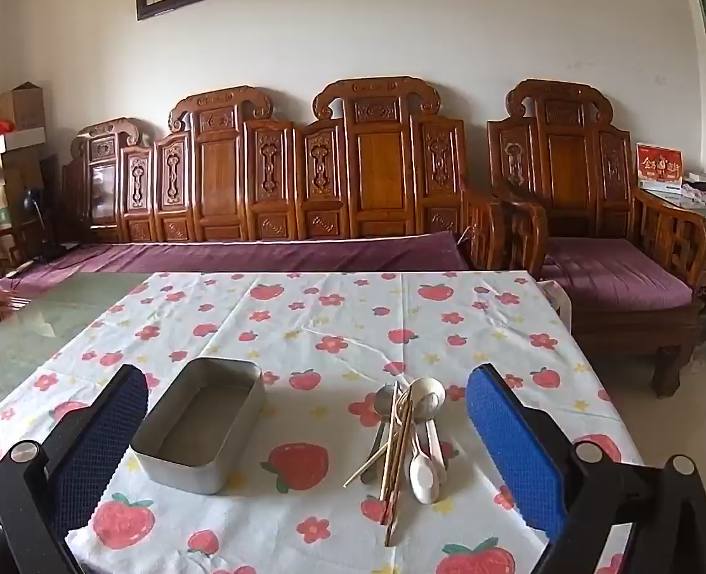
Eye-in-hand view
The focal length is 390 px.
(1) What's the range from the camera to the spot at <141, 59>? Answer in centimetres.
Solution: roughly 148.4 cm
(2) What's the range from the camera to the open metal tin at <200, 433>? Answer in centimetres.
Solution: roughly 48.4 cm
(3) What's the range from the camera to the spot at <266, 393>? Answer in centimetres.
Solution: roughly 54.9 cm
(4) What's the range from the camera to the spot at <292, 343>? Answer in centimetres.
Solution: roughly 69.3 cm
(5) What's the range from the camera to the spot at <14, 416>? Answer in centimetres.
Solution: roughly 45.3 cm
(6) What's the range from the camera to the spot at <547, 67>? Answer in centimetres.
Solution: roughly 133.3 cm
